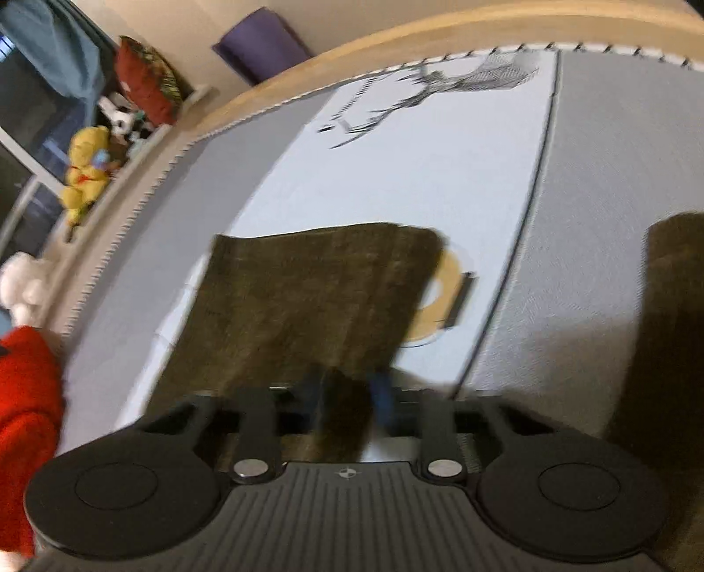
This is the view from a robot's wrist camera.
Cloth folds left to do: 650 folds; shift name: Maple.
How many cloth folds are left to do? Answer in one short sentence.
There are 650 folds left to do.

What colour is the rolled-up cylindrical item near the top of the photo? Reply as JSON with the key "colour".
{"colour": "purple"}

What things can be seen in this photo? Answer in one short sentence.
There are dark brown fabric pieces, a grey and white surface with a wooden edge, plush toys, a rolled-up item, some red fabric and a black gripper.

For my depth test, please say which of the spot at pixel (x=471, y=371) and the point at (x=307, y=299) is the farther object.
the point at (x=307, y=299)

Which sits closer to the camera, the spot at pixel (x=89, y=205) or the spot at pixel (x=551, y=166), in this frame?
the spot at pixel (x=551, y=166)

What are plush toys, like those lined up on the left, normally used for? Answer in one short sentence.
They are normally used for playing, cuddling or decoration.

